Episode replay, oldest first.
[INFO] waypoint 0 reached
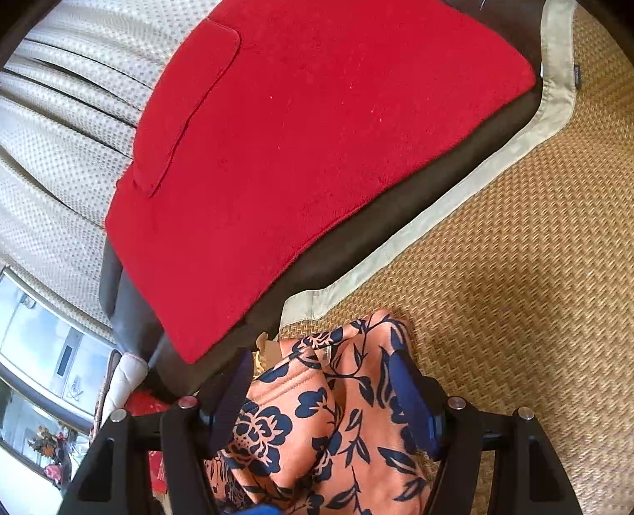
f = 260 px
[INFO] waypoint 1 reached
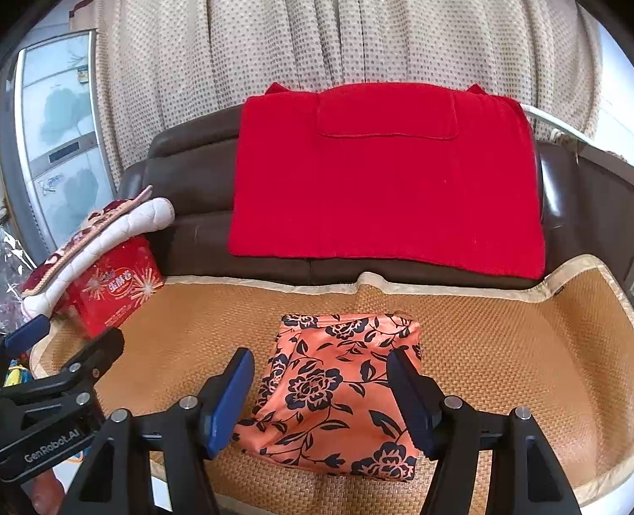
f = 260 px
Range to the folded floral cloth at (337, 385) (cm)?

Its depth is about 30.4 centimeters.

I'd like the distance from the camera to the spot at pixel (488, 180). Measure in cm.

The depth is 55.0 centimeters.

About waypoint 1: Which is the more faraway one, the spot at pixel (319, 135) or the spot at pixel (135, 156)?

Farther: the spot at pixel (135, 156)

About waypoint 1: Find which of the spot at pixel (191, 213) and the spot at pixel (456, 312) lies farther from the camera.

The spot at pixel (191, 213) is deeper.

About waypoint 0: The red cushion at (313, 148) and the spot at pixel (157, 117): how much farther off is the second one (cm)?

Something like 8.5 centimeters.

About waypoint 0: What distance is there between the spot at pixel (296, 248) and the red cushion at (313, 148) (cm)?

About 14.5 centimeters apart.

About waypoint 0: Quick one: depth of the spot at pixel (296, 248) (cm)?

37.4 centimeters from the camera.

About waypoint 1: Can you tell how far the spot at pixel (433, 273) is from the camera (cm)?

Looks like 58.5 centimeters.

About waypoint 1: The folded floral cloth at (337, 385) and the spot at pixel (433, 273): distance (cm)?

I'd say 40.2 centimeters.

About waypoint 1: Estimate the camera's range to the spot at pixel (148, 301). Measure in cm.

It's 62.6 centimeters away.

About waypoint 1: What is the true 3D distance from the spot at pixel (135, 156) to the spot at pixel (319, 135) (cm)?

Around 102.9 centimeters, point to point.

